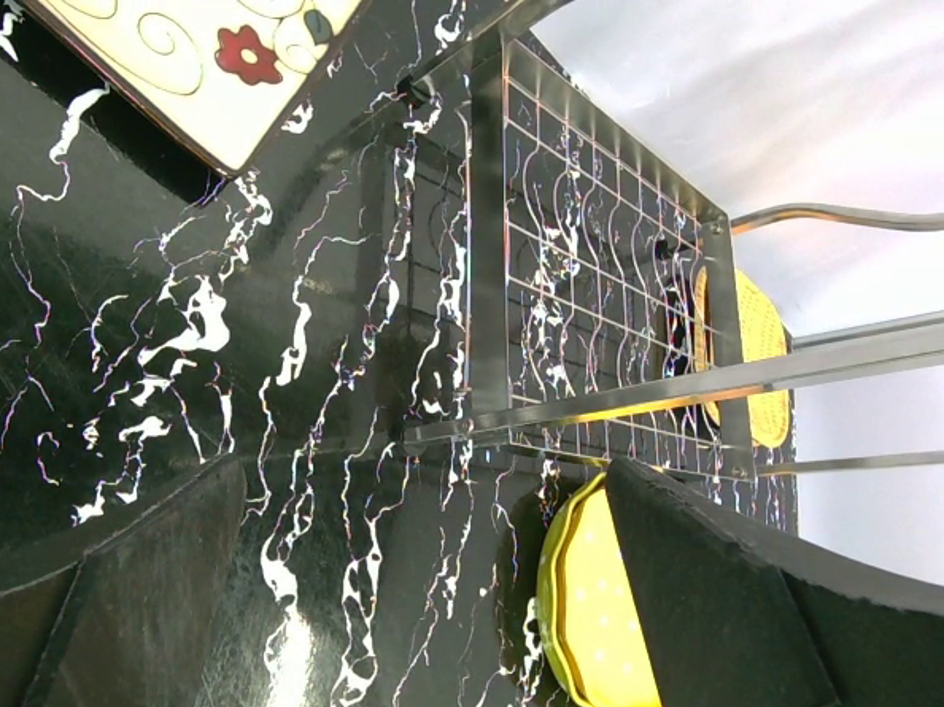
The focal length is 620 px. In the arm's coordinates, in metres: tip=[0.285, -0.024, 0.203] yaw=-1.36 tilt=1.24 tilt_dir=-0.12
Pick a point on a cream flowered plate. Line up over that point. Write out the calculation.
Cream flowered plate: at (218, 70)
Spot straight below the gripper: (148, 499)
Gap right in the picture ≈ 0.003 m
Gap up in the picture ≈ 0.227 m
Picture right, in the arm's axes = (cos(yaw), sin(yaw)) = (cos(-1.36), sin(-1.36)) = (0.209, -0.978)
Picture up, in the arm's axes = (-sin(yaw), cos(yaw)) = (0.978, 0.209)
Move = gap right × picture right + gap up × picture up = 0.003 × (0.209, -0.978) + 0.227 × (0.978, 0.209) = (0.223, 0.045) m
New position = tip + move = (0.285, -0.024) + (0.223, 0.045) = (0.508, 0.021) m
Distance to move = √(0.223² + 0.045²) = 0.227 m
Lined up before the move (within 0.02 m)? 0.227 ≥ 0.02, so no
